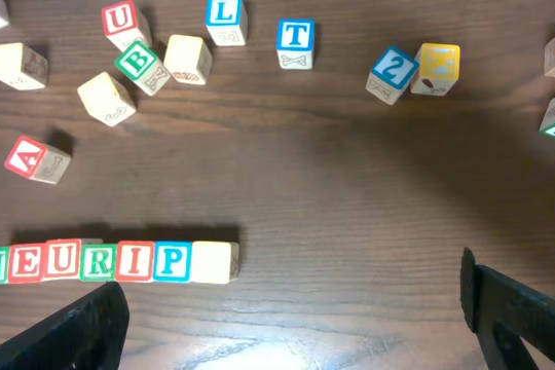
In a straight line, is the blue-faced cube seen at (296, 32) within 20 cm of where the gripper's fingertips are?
no
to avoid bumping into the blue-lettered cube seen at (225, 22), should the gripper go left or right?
right
